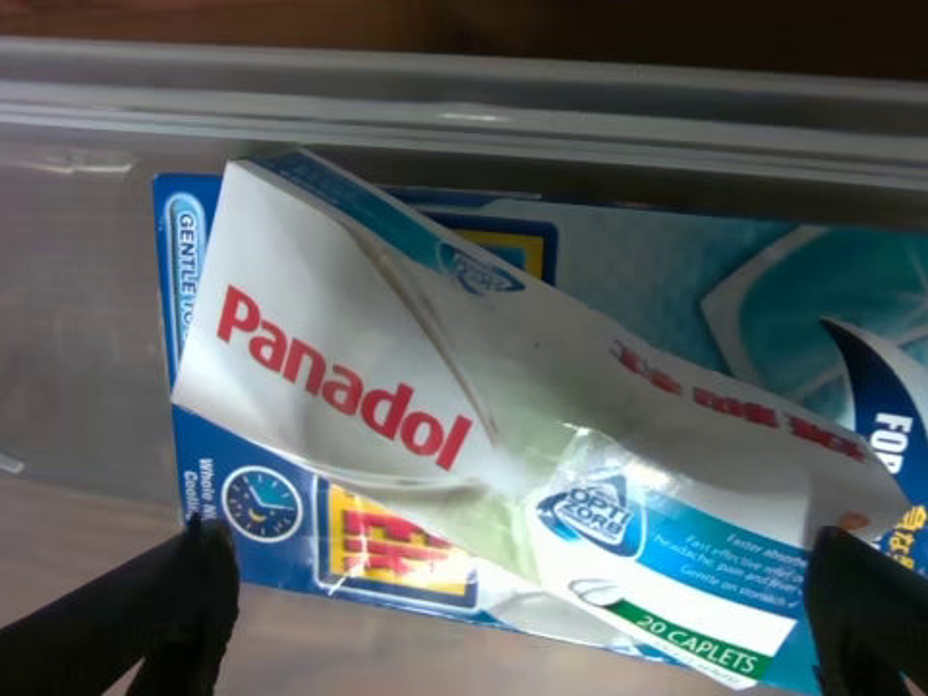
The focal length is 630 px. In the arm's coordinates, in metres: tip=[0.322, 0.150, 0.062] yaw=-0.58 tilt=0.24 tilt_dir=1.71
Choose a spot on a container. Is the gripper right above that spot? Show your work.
Container: pixel (51, 122)
Spot straight below the gripper: (531, 533)
Gap right in the picture: about -0.142 m
Gap up in the picture: about 0.073 m
Picture right, in the arm's axes = (cos(yaw), sin(yaw)) = (cos(-0.58), sin(-0.58)) = (0.836, -0.548)
Picture up, in the arm's axes = (-sin(yaw), cos(yaw)) = (0.548, 0.836)
Move = gap right * picture right + gap up * picture up = -0.142 * (0.836, -0.548) + 0.073 * (0.548, 0.836) = (-0.079, 0.139) m
Goal = tip + move = (0.322, 0.150) + (-0.079, 0.139) = (0.243, 0.289) m
Length of the move = sqrt((-0.079)^2 + 0.139^2) = 0.160 m
Lined up (within 0.02 m)? 0.160 >= 0.02, so no
